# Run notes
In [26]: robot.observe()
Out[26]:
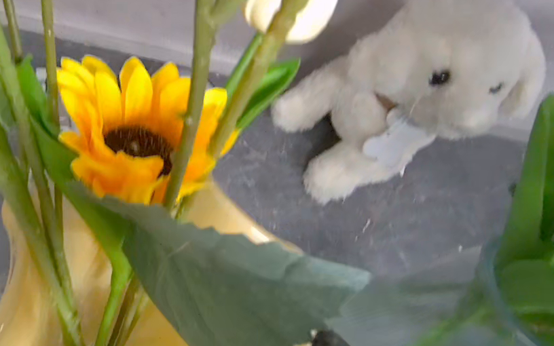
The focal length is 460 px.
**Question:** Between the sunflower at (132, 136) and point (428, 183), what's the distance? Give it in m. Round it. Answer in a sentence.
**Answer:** The vector from the sunflower at (132, 136) to point (428, 183) has a length of 0.52 m.

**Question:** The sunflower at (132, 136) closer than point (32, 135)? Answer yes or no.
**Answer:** No

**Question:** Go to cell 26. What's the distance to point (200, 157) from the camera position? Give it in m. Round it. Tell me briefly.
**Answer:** Along the camera's viewing axis, point (200, 157) is 0.16 m out.

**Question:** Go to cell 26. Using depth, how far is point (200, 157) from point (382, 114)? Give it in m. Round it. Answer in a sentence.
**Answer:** The direct distance between point (200, 157) and point (382, 114) works out to 0.35 m.

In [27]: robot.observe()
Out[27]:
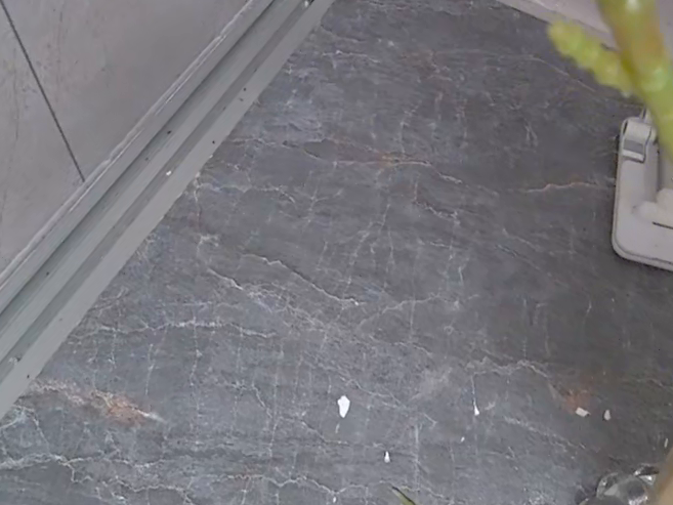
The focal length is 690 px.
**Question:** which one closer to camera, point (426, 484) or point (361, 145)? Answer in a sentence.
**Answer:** In this photo, of point (426, 484) and point (361, 145), the one closer to the camera is point (426, 484).

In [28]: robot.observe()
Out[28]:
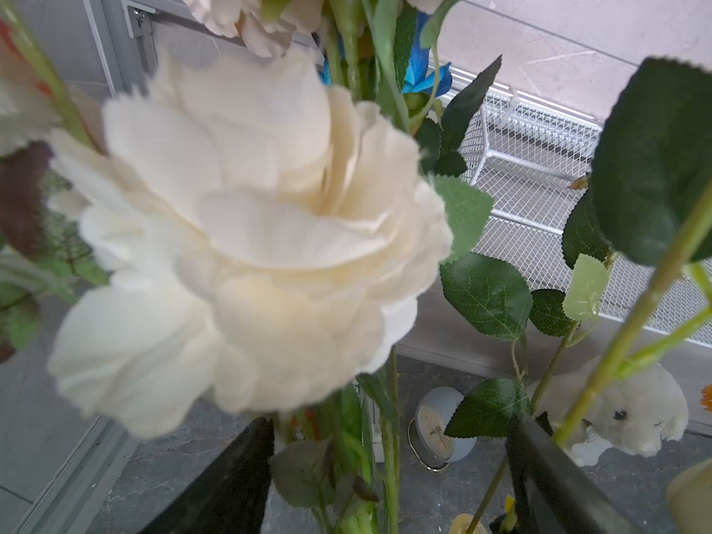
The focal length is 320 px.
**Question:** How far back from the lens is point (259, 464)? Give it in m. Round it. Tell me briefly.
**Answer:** Point (259, 464) has a depth from the camera of 0.09 m.

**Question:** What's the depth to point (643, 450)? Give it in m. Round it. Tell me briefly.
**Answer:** The picture puts point (643, 450) at a depth of 0.35 m.

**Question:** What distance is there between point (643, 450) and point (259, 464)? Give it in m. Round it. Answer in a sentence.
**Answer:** The direct distance between point (643, 450) and point (259, 464) works out to 0.48 m.

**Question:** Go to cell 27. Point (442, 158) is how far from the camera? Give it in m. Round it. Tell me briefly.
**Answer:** In camera coordinates, point (442, 158) has a depth of 0.45 m.

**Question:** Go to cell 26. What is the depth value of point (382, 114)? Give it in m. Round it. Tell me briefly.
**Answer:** The camera sees point (382, 114) at a depth of 0.48 m.

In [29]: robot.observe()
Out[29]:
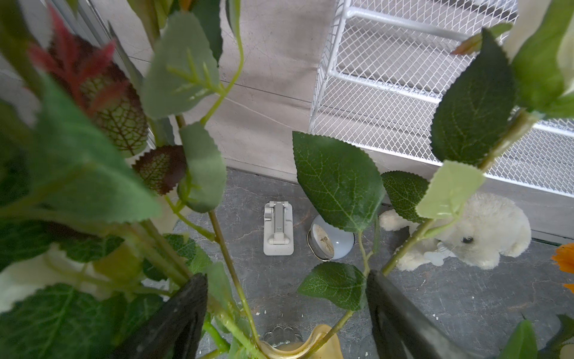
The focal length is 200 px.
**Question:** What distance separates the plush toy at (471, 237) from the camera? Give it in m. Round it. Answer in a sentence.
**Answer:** The plush toy at (471, 237) has a depth from the camera of 0.31 m.

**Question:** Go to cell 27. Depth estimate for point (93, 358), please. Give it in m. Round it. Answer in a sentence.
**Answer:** Seen from the camera, point (93, 358) lies at a depth of 0.39 m.

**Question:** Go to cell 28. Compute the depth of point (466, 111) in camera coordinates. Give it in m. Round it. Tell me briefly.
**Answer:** Point (466, 111) appears at a camera distance of 0.14 m.

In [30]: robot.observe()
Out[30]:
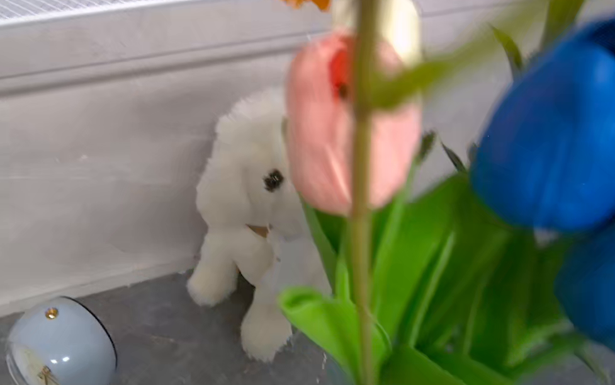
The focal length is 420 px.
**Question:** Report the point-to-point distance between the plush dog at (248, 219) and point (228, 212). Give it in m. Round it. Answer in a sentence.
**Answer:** Point (228, 212) lies at a distance from the plush dog at (248, 219) of about 0.02 m.

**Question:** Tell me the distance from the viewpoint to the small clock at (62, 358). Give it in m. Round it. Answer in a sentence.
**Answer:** The picture puts the small clock at (62, 358) at a depth of 0.27 m.

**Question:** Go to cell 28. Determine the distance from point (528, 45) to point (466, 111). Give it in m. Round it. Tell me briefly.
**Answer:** Straight-line distance, point (528, 45) to point (466, 111): 0.21 m.

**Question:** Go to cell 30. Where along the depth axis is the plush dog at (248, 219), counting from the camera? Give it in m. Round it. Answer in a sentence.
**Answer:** The estimated depth of the plush dog at (248, 219) from the camera is 0.35 m.

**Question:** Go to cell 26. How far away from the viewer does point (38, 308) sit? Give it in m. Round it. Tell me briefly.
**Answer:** The camera depth at point (38, 308) is 0.16 m.

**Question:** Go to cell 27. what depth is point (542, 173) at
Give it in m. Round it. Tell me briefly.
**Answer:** Point (542, 173) has a depth from the camera of 0.45 m.

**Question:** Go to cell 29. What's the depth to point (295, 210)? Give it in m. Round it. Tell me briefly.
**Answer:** Point (295, 210) sits 0.48 m from the camera.

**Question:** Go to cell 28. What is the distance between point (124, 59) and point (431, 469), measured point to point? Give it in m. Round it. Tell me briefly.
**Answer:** The distance separating point (124, 59) and point (431, 469) is roughly 0.59 m.

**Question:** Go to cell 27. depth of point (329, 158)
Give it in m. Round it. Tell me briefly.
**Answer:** The distance between the lens and point (329, 158) is 0.45 m.

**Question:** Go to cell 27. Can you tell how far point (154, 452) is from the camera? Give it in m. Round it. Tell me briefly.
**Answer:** Point (154, 452) is at a depth of 0.36 m.

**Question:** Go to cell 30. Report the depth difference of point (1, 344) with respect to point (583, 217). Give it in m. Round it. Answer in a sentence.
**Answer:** The offset in depth of point (1, 344) relative to point (583, 217) is 0.24 m.

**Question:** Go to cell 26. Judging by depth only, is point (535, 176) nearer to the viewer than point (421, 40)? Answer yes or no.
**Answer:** Yes

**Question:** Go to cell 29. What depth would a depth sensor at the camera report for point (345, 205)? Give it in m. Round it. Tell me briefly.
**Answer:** The z-distance from the camera to point (345, 205) is 0.11 m.

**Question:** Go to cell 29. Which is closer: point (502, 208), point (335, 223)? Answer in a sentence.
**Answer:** Comparing point (502, 208) with point (335, 223), the nearer to the camera is point (335, 223).

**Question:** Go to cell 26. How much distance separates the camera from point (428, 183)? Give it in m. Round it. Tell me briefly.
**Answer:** Measured from the camera, point (428, 183) is 0.63 m away.

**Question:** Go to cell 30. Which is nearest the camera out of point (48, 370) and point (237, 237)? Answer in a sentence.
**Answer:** For point (48, 370) versus point (237, 237), closer to the camera is point (48, 370).

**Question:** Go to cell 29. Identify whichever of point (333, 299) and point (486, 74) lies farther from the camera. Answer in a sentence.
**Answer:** Looking at point (333, 299) and point (486, 74), the one further back is point (333, 299).

